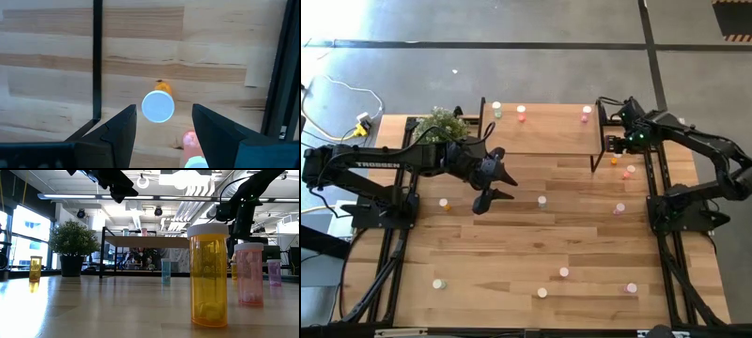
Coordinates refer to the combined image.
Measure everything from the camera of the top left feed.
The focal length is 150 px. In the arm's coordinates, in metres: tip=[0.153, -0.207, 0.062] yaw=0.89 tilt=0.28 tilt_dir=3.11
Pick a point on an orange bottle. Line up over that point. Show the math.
Orange bottle: pixel (158, 105)
Going straight down, the gripper lands at: (168, 105)
Error right in the picture ~ -0.007 m
Error up in the picture ~ -0.001 m
Picture right, in the arm's axes = (cos(yaw), sin(yaw)) = (cos(0.89), sin(0.89)) = (0.629, 0.777)
Picture up, in the arm's axes = (-sin(yaw), cos(yaw)) = (-0.777, 0.629)
Move = error right * picture right + error up * picture up = -0.007 * (0.629, 0.777) + (-0.001) * (-0.777, 0.629) = (-0.004, -0.006) m
Goal = tip + move = (0.153, -0.207) + (-0.004, -0.006) = (0.149, -0.213) m
Length of the move = sqrt((-0.004)**2 + (-0.006)**2) = 0.007 m
Lined up before the move (within 0.02 m)? 0.007 < 0.02, so yes
